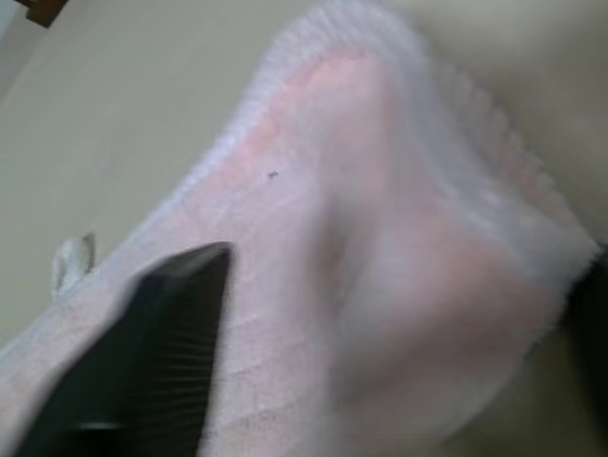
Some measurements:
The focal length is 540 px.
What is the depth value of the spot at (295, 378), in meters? around 0.115 meters
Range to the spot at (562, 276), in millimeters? around 80 millimeters
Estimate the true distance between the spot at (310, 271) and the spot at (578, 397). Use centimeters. around 6.1 centimeters
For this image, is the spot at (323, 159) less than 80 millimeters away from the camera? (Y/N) N
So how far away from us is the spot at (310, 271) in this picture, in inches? around 4.9 inches
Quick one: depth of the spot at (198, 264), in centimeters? around 9.1 centimeters
